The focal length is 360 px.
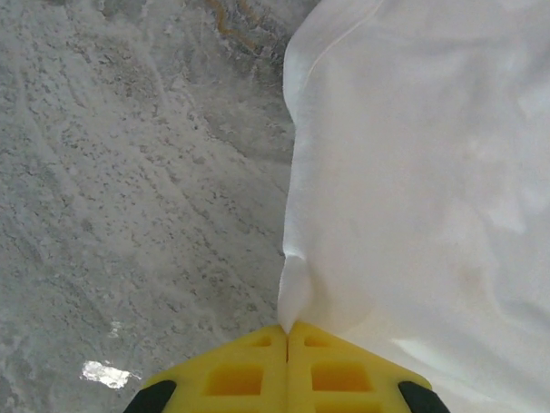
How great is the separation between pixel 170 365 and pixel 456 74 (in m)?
0.148

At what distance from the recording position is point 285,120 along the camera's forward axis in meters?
0.128

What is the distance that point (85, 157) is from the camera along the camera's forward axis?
119mm

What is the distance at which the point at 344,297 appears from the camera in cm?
12.7

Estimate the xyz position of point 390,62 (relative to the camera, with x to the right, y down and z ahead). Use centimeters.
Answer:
(4.2, -5.3, 13.0)

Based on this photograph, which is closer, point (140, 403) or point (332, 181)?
point (140, 403)

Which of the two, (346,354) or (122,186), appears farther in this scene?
(122,186)

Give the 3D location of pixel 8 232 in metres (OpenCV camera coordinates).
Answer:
(-0.087, 0.009, 0.116)

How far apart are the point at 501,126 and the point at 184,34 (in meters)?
0.122

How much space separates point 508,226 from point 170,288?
0.128 m

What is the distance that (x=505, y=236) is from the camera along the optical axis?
134mm

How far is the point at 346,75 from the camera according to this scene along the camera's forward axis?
127 millimetres

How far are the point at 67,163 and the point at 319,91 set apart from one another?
0.291 feet

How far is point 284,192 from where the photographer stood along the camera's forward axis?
128 millimetres

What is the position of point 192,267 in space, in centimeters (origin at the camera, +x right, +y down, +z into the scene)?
(-2.8, 2.1, 12.4)

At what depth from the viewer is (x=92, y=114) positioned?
0.119 m

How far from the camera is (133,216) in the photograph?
121 mm

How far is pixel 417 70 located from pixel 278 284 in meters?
0.094

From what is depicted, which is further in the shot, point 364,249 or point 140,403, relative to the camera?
point 364,249

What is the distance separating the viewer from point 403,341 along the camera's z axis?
5.06 inches

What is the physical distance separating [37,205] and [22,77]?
0.042 meters
